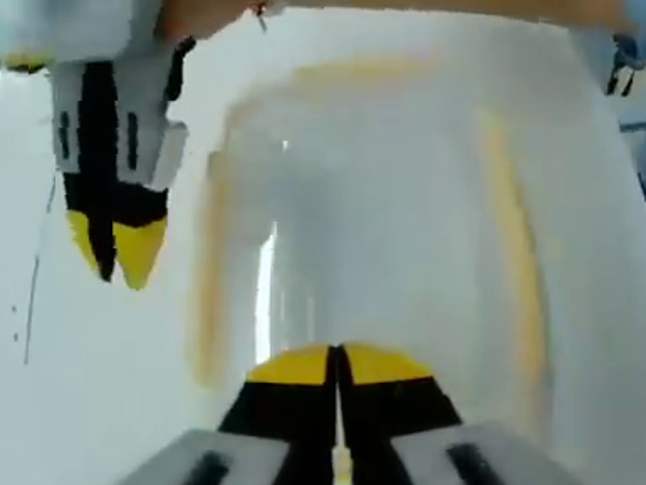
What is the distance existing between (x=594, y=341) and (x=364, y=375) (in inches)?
7.05

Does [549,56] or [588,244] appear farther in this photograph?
[549,56]

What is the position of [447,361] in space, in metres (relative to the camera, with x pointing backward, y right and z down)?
(-0.193, 0.072, 0.073)

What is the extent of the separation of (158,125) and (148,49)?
3.4 cm

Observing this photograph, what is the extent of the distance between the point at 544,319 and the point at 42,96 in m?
0.718

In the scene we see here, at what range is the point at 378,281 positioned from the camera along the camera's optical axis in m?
0.218

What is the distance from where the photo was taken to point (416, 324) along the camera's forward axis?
204mm

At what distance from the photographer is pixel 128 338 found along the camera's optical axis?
249mm

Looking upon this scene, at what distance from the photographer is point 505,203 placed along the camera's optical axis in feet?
0.687

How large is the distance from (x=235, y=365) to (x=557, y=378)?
0.205 meters

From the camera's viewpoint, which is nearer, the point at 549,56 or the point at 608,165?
the point at 608,165

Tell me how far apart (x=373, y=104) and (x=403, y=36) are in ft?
0.271

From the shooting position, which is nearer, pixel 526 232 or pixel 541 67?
pixel 526 232

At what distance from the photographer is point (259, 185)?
0.258m

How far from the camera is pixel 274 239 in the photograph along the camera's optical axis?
0.797 ft

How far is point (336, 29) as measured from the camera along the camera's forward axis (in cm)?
28.8

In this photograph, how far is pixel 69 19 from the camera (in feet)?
0.260

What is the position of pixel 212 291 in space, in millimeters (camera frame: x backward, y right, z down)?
(-243, -78, 36)

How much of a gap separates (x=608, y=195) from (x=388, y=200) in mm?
163

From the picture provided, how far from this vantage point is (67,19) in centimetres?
7.9

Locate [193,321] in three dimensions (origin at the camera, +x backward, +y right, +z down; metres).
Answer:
(-0.240, -0.092, 0.059)
